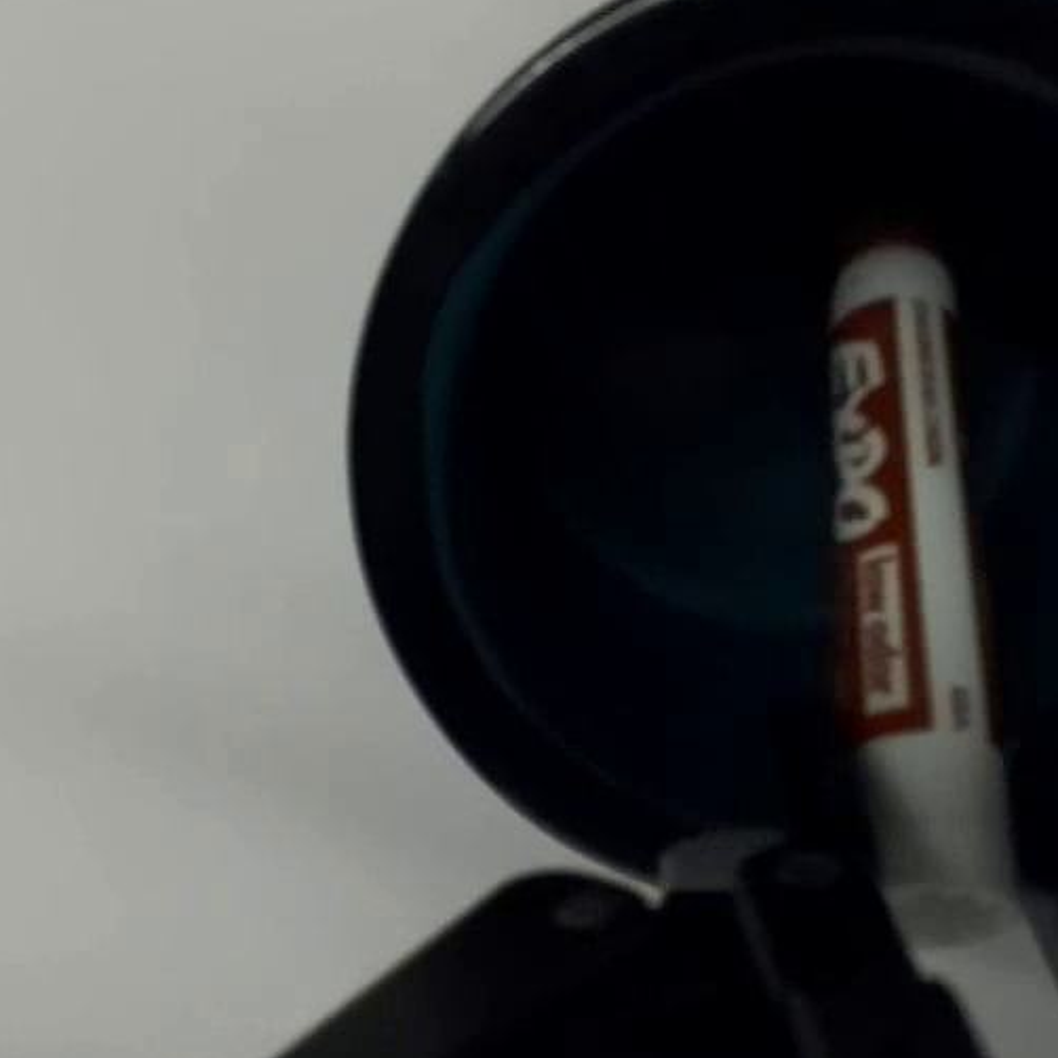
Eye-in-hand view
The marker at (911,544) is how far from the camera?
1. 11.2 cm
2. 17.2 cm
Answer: 2
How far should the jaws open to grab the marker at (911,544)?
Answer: 1.5 cm
